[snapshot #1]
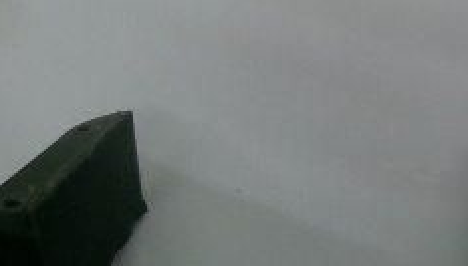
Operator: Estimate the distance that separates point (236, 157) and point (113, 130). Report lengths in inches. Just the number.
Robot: 1.7
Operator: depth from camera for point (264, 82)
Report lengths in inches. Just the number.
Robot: 5.1
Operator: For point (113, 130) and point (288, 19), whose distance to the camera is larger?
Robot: point (288, 19)
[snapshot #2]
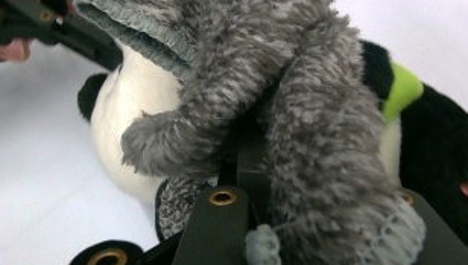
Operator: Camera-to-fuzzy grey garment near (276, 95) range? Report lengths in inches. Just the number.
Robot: 3.4
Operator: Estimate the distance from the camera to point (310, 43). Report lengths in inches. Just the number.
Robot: 3.2
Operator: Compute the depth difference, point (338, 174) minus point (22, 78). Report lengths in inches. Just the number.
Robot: -10.8
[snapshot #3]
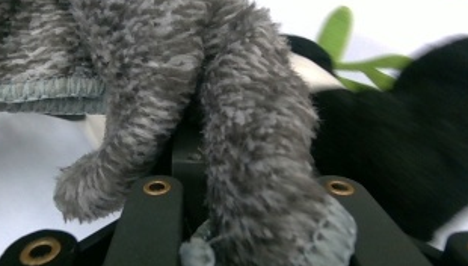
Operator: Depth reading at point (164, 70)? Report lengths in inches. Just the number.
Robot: 3.4
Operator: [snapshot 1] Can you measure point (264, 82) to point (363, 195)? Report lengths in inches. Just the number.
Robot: 1.7
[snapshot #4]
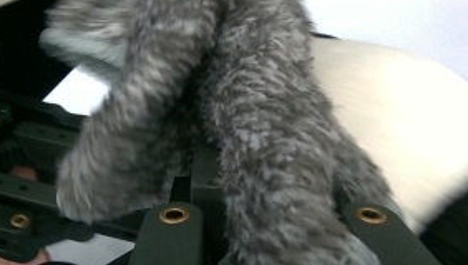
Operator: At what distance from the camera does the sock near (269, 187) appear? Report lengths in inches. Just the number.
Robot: 2.8
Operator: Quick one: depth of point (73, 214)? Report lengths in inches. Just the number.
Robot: 5.0
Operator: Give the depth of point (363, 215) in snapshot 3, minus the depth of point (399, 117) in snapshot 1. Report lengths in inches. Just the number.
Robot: -1.8
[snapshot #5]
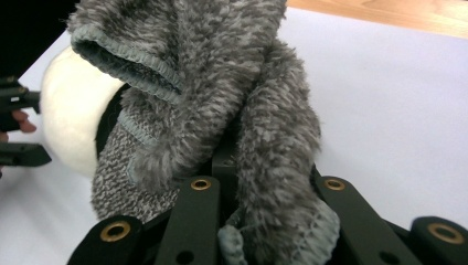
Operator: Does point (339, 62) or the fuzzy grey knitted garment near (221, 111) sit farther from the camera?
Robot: point (339, 62)
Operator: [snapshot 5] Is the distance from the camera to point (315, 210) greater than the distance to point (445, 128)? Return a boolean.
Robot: false
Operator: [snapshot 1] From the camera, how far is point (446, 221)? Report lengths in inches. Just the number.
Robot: 4.3
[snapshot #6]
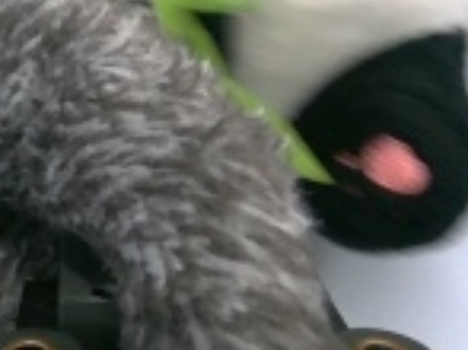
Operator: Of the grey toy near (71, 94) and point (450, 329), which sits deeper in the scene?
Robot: point (450, 329)
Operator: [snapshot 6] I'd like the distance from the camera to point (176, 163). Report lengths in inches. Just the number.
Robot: 3.0
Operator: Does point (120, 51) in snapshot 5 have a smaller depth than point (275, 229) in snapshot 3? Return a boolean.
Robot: false
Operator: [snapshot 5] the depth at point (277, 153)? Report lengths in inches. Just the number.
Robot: 2.8
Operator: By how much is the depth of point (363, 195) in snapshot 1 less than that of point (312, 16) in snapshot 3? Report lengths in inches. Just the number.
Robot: 7.3
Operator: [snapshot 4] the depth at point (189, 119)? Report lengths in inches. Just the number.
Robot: 4.3
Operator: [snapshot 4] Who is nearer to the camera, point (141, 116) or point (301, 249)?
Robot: point (301, 249)
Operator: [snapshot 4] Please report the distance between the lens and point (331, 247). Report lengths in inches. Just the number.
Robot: 2.4
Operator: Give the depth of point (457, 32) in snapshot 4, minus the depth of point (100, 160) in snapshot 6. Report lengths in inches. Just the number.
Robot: 6.7
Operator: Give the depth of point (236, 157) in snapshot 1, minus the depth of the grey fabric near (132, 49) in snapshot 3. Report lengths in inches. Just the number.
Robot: 0.9
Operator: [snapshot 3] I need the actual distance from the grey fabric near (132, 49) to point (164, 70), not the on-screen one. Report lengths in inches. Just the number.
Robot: 0.9
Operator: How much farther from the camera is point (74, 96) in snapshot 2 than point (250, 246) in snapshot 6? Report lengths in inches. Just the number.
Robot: 9.2
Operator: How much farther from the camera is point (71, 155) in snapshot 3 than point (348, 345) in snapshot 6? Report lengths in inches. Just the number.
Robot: 7.8
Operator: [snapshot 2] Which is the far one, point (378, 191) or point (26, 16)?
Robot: point (26, 16)
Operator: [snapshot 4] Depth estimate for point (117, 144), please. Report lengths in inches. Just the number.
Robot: 3.9
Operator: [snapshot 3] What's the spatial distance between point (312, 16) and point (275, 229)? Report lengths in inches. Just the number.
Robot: 10.9
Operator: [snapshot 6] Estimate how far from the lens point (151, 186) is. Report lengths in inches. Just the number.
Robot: 3.0
